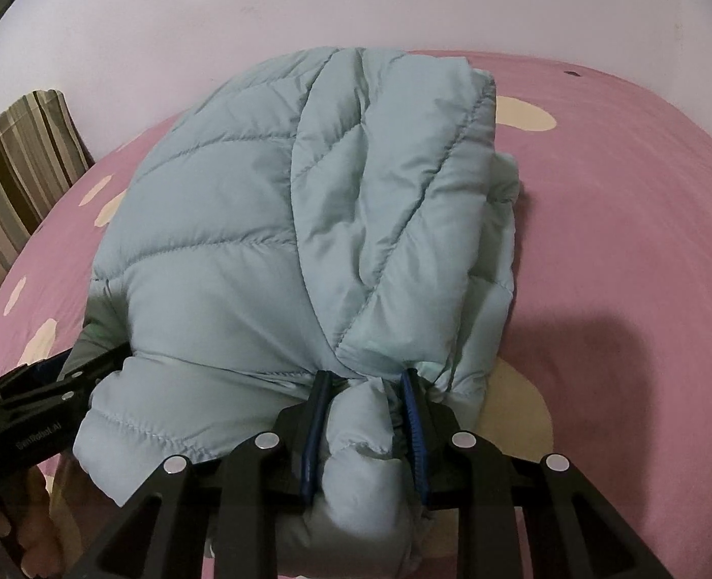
between the spot at (280, 448) and the spot at (275, 369) which is further from camera
Reply in plain English. My answer is the spot at (275, 369).
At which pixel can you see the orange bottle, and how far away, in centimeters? The camera can't see the orange bottle from here.
the depth at the jacket at (262, 218)? Use centimeters. No need to be exact. Reply in plain English. It's 12 cm away.
